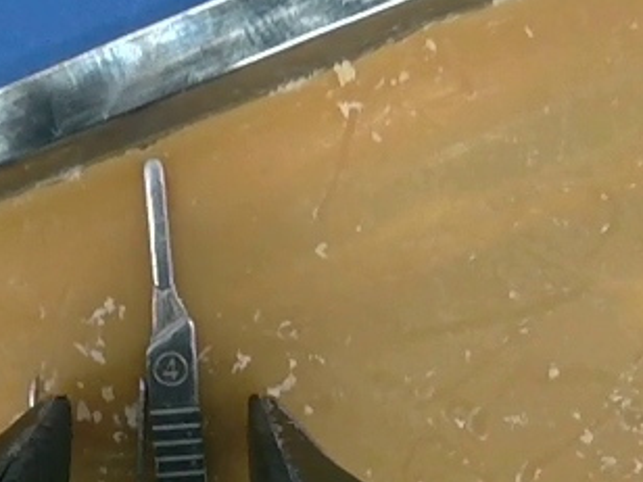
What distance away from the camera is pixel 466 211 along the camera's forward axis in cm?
15.7

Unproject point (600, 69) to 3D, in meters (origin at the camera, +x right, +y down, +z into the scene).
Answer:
(0.051, -0.031, 0.159)

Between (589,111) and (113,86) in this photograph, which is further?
(589,111)

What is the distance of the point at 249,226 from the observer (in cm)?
15.1

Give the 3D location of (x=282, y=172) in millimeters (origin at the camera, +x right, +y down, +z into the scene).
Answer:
(-7, -13, 152)

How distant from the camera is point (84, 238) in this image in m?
0.147

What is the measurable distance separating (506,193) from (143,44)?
0.236ft

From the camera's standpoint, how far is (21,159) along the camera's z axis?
0.138 metres

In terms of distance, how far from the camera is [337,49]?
0.148 m

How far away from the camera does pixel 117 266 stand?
148 millimetres

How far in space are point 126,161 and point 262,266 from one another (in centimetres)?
3.2

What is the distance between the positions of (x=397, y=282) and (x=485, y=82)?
0.040 metres

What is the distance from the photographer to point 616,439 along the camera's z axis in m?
0.163

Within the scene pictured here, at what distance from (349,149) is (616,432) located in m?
0.075

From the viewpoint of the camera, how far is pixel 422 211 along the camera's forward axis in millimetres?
156

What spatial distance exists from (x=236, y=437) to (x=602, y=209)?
0.081m

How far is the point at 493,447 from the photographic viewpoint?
6.31 inches

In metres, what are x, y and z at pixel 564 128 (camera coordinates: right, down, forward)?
(0.044, -0.021, 0.159)

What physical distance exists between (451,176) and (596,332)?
0.134ft
